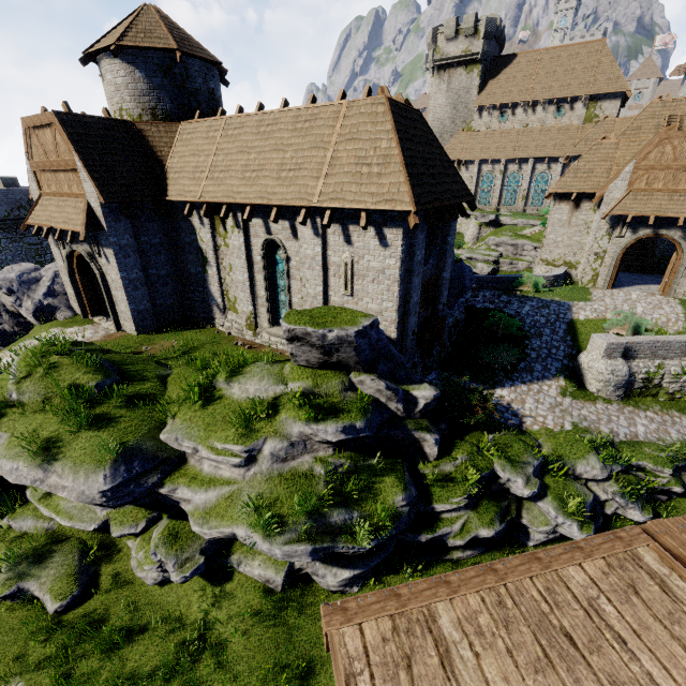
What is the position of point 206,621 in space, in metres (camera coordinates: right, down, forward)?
(-3.62, 7.37, 9.09)

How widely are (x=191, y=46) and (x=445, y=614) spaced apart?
22.5 m

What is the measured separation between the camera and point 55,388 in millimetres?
10375

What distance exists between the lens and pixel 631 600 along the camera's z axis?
458cm

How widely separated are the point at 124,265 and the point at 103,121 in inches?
237

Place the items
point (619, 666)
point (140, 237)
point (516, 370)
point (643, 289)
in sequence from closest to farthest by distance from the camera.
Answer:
point (619, 666) < point (140, 237) < point (516, 370) < point (643, 289)

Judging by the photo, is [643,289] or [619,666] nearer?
[619,666]

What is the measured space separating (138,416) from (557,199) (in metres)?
29.3

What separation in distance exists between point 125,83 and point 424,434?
770 inches

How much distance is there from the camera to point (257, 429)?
30.2 ft

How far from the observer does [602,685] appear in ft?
12.5

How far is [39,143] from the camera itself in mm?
14672

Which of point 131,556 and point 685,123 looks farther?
point 685,123

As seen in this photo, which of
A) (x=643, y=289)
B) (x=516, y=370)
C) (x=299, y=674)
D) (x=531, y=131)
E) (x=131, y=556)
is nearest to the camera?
(x=299, y=674)

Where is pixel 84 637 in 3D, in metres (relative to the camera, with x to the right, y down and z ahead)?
(-6.51, 7.40, 8.62)

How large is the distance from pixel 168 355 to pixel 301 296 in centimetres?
624

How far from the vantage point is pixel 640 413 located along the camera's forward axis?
15844 mm

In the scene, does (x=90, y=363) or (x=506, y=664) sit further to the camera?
(x=90, y=363)

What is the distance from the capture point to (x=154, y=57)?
1506 cm

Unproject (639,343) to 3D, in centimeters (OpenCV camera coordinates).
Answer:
(1382, 3, 1600)

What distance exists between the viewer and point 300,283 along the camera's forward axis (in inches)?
529

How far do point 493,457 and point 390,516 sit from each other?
4.25 metres

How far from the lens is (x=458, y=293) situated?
1872 cm
